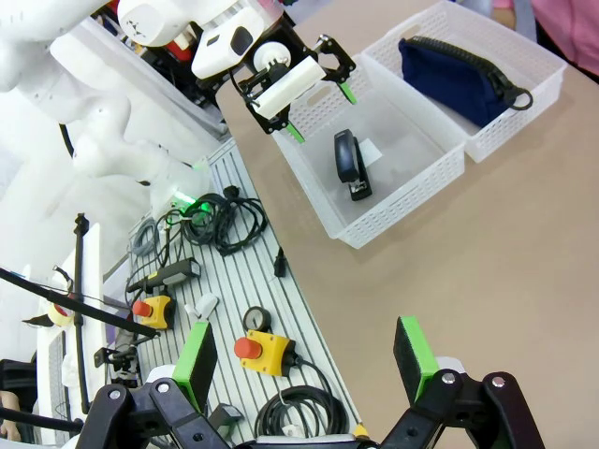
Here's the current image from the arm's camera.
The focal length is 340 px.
Prompt: depth from camera for the point at 106,211
I need it in cm. No need to be exact.
Response: Approx. 193 centimeters

Prompt: Can you tell if the point at 157,224 is more than 50 centimeters away from the camera? Return a boolean.
Response: True

Prompt: Quick check: how far is the point at 475,31 from the point at 157,224? I need it in cm. No need to be exact.
Response: Approx. 95 centimeters

Prompt: From this vantage point, how far off is the point at 475,31? I need it in cm. No need to be exact.
Response: Approx. 48 centimeters

Prompt: What's the depth of the point at 206,120 in this frame? I need it in cm. No need to be exact.
Response: Approx. 244 centimeters

